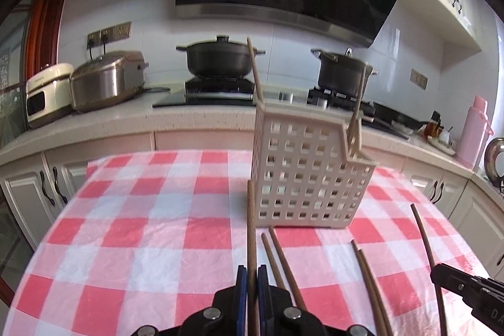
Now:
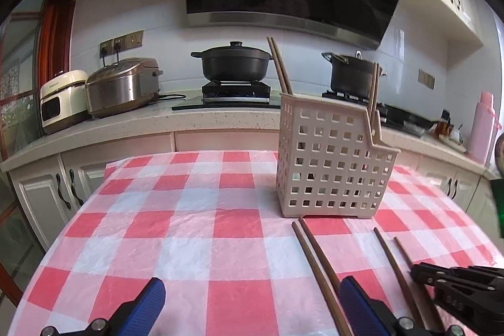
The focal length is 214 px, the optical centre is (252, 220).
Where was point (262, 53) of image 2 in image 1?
[247, 49]
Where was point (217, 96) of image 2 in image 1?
[200, 92]
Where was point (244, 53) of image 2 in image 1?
[230, 48]
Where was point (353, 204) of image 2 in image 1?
[326, 216]
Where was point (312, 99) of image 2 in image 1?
[283, 114]
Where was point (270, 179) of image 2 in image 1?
[245, 184]
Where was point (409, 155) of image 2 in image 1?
[394, 157]
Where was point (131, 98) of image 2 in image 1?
[115, 93]
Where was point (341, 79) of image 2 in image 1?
[329, 76]
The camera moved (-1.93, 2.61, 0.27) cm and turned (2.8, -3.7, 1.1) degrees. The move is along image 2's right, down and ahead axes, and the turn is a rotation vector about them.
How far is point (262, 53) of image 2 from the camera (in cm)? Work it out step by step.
Match in image 1: (247, 49)
Lens distortion: too large to triangulate
Estimated depth ≈ 52.5 cm
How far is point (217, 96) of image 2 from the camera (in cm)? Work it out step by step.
Match in image 1: (200, 92)
Lens distortion: too large to triangulate
Estimated depth ≈ 57.4 cm
